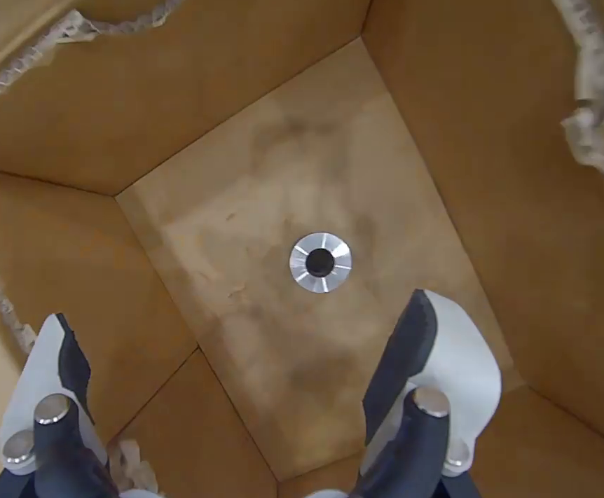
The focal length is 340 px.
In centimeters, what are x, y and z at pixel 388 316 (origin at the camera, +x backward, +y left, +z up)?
(-27.2, -6.6, -5.5)

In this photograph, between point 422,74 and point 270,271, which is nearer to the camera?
point 422,74

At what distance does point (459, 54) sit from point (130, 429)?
237 millimetres

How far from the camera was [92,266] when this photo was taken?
192 mm

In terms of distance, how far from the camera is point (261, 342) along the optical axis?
27.3 centimetres

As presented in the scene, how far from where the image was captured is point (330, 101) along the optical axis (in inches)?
10.22

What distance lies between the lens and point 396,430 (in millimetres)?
74

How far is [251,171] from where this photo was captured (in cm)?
26.3

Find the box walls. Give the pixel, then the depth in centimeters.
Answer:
(441, 85), 19.1 centimeters

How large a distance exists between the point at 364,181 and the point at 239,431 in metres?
0.222

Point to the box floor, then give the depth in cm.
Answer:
(260, 190), 26.4 cm

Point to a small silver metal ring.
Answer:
(321, 261)

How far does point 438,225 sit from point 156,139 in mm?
211

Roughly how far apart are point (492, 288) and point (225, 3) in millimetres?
240

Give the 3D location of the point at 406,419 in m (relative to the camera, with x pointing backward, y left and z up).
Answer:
(-0.074, -0.023, -0.038)

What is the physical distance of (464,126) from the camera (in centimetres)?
19.3

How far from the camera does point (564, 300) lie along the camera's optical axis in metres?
0.183

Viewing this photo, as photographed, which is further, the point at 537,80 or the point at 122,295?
the point at 122,295

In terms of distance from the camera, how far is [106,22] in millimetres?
121

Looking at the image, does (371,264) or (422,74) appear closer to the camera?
(422,74)
